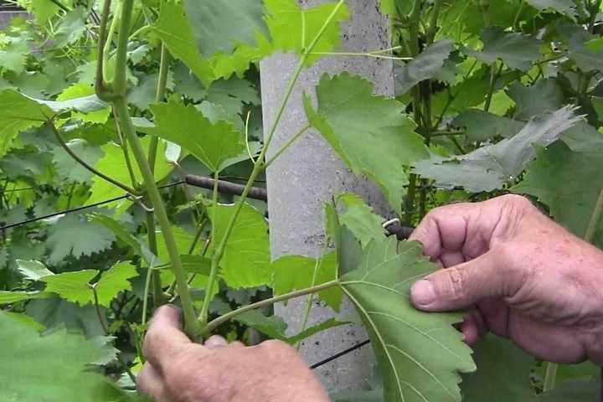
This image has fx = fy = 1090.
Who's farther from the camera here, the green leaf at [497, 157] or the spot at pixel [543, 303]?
The green leaf at [497, 157].
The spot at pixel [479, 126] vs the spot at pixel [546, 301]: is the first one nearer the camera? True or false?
False.
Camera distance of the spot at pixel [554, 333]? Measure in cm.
73.7 centimetres.
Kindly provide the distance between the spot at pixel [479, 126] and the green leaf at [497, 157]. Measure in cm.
18.8 centimetres.
